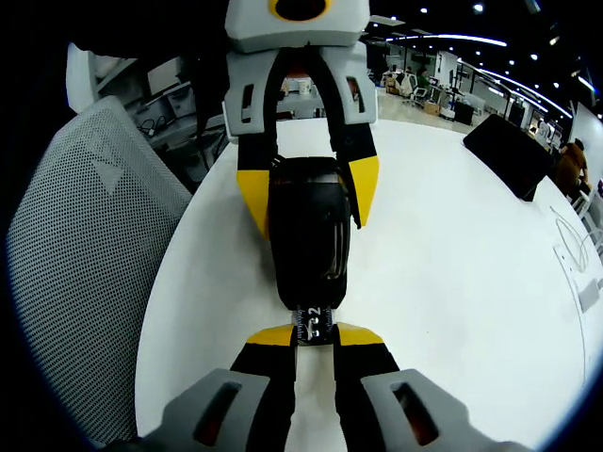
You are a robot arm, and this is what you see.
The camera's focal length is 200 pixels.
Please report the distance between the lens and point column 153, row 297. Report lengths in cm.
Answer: 14.3
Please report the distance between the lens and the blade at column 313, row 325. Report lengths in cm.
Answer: 11.6
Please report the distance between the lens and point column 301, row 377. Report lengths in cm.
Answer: 10.6
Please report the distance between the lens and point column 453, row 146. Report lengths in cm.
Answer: 34.1
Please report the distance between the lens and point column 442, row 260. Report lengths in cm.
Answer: 15.8
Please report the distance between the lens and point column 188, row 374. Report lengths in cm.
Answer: 10.1
